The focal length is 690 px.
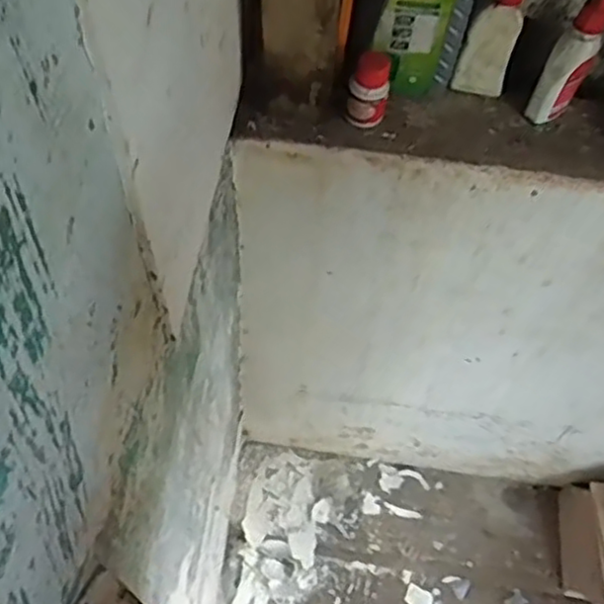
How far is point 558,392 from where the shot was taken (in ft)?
3.666

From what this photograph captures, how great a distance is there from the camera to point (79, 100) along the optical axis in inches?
12.50

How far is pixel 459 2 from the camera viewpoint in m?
0.652

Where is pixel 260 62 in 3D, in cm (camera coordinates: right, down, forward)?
(-4.1, -23.4, 66.2)

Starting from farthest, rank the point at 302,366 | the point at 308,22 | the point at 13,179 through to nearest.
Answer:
the point at 302,366, the point at 308,22, the point at 13,179

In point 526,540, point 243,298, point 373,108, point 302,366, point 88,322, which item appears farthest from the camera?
point 526,540

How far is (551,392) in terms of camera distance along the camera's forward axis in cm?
111.9

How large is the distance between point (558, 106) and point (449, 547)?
3.259ft

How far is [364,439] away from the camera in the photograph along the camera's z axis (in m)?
1.394

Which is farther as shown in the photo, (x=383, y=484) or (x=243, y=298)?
(x=383, y=484)

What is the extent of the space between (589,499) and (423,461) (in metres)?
0.315

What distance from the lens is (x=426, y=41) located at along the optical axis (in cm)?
69.0

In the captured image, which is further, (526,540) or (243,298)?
(526,540)

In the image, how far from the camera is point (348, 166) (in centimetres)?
73.9

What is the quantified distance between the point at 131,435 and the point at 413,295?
0.510 meters

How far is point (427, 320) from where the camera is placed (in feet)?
3.171

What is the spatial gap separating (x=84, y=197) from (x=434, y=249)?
0.561m

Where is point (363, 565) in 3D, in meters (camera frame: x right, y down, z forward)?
(0.122, 0.535, 1.422)

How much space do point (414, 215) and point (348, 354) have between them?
0.349 m

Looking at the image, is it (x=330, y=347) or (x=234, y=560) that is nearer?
(x=330, y=347)

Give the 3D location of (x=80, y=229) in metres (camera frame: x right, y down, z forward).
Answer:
(-0.112, -0.037, 0.339)

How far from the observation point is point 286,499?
144.1 cm

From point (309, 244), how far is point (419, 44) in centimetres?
28.0
